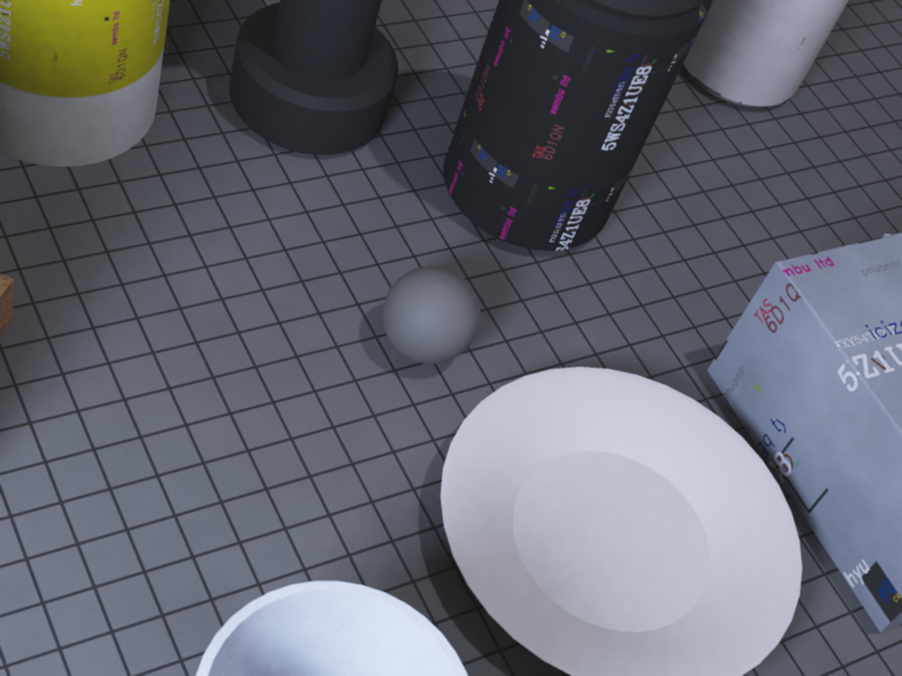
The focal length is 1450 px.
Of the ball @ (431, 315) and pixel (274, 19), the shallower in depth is the ball @ (431, 315).
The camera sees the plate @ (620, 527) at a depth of 57 cm.
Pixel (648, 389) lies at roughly 60 cm from the camera.
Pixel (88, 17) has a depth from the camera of 56 cm.
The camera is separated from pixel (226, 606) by 51 cm.
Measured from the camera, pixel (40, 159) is 61 cm away.
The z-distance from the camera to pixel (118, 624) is 49 cm.
